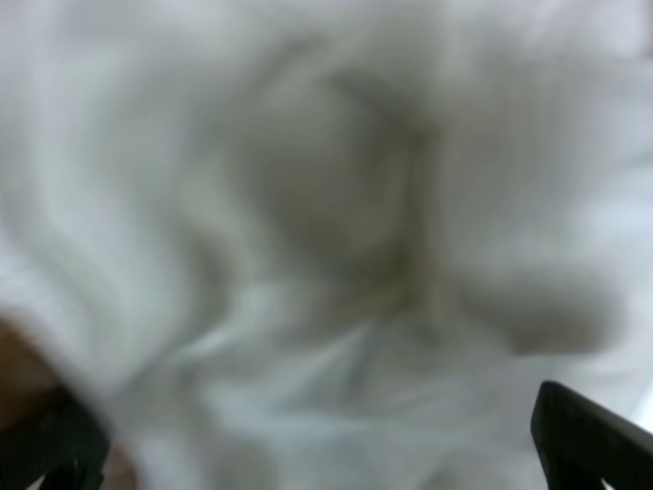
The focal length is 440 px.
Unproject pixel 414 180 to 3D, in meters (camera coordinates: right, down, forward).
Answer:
(0.024, -0.017, 0.120)

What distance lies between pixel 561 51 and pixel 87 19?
0.417 ft

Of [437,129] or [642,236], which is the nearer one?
[437,129]

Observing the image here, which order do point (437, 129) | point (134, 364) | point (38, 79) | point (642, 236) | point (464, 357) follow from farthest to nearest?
point (642, 236) → point (464, 357) → point (437, 129) → point (134, 364) → point (38, 79)

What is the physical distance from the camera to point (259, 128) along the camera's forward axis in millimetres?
97

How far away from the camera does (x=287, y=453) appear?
125mm

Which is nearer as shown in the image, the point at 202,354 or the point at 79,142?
the point at 79,142

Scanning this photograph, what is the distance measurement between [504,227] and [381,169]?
0.05 metres

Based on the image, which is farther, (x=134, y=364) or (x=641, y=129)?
(x=641, y=129)

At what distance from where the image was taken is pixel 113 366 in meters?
0.10

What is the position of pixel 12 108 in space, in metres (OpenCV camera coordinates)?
(-0.055, -0.024, 0.076)

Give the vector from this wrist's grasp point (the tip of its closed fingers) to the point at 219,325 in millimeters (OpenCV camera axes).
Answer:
(-24, -15, 10)

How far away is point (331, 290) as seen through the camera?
4.57 inches

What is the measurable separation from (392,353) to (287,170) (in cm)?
6.3

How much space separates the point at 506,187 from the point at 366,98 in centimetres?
5.6

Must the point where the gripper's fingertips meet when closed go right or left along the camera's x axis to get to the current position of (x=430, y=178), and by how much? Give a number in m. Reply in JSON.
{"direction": "right", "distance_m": 0.030}

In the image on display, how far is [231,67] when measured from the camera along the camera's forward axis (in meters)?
0.09

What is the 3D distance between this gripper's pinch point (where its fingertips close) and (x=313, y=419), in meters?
0.03

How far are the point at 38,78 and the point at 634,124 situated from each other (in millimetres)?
175

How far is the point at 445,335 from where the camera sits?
137mm

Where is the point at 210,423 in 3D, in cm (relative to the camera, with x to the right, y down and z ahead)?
(-2.9, 4.5, 11.0)

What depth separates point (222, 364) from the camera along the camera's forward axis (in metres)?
0.11

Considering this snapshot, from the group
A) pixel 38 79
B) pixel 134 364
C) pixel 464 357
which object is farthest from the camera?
pixel 464 357

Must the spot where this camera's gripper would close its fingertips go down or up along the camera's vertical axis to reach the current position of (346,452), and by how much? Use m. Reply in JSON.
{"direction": "down", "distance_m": 0.030}

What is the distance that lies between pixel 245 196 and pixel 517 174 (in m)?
0.09

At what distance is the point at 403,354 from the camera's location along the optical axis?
0.433 feet

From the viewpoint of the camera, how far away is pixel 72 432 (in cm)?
8.2
